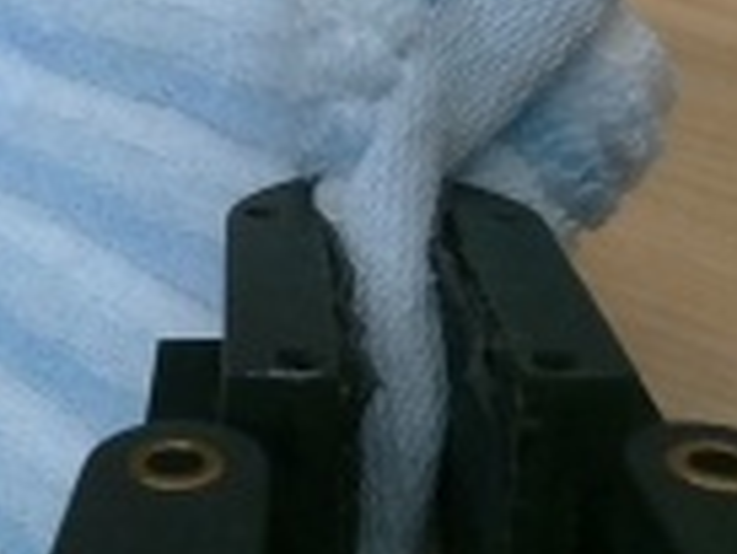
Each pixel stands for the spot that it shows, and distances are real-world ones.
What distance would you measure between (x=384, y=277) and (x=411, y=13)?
0.026 m

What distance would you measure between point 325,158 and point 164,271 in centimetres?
4.0

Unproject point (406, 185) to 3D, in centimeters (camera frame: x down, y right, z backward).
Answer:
(-0.8, 0.3, -9.6)

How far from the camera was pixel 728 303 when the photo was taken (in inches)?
6.40

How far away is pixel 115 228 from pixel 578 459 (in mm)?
82

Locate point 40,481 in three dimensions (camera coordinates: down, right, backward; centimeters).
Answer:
(2.2, -3.6, -12.6)

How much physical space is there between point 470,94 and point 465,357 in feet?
0.086

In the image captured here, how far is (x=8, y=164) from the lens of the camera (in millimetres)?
157

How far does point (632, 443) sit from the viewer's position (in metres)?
0.073

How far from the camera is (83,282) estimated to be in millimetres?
141

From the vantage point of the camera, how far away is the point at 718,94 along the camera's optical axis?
0.593ft

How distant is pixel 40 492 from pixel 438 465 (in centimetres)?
5.4

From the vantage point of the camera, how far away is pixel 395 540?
89 mm

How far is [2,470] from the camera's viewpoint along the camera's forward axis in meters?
0.128

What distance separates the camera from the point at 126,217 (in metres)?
0.144

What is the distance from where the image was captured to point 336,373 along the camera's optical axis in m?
0.077

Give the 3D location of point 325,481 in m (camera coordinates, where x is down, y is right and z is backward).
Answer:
(0.013, -0.003, -0.079)

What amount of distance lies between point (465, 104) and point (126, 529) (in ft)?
0.173
